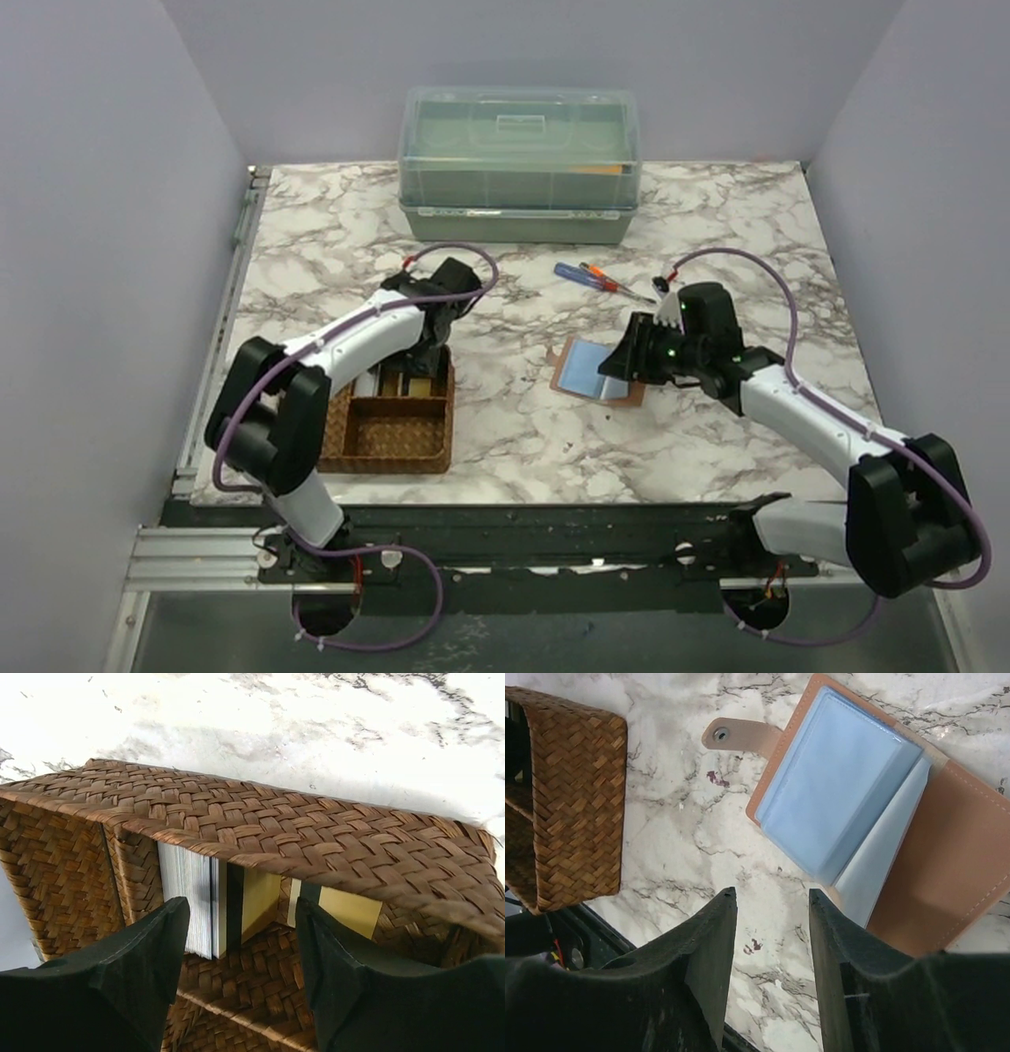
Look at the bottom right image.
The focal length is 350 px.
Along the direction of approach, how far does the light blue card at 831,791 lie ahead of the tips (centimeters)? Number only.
7.2

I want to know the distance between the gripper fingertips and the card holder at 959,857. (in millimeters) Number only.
91

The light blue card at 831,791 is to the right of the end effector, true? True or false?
true

